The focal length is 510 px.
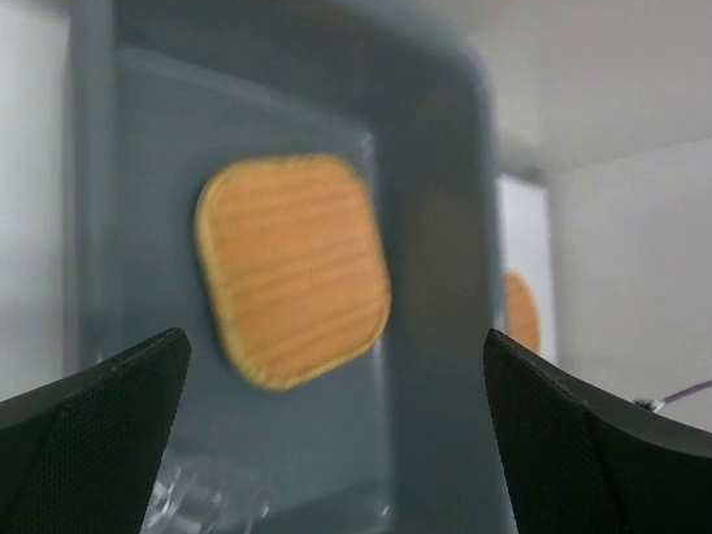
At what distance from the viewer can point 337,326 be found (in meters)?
0.491

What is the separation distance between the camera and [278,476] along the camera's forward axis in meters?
0.451

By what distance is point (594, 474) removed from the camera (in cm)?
7.7

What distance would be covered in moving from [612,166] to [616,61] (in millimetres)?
353

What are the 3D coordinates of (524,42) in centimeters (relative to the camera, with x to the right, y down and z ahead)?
(15.8, -21.1, 48.3)

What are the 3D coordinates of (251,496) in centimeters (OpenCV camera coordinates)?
(-8.9, 19.7, 42.9)

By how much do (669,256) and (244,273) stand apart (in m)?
0.666

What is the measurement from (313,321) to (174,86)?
0.763 feet

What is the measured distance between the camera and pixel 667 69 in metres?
0.538

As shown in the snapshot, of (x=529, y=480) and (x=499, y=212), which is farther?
(x=499, y=212)

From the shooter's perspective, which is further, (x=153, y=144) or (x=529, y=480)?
(x=153, y=144)

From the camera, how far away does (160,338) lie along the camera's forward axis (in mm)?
133

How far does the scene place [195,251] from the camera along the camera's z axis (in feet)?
1.365

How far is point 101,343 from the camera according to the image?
234 millimetres

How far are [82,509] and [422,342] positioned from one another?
449 mm

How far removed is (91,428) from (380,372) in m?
0.469

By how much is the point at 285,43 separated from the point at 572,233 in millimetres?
644

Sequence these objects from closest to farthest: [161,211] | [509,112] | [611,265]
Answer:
[161,211] → [509,112] → [611,265]

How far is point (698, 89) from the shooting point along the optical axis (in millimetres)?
588

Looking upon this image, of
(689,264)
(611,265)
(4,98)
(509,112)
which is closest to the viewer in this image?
(4,98)

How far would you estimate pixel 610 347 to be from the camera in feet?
2.709

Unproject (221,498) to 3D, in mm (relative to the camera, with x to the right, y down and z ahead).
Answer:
(-110, 189, 410)

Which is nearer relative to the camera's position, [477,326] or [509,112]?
[477,326]
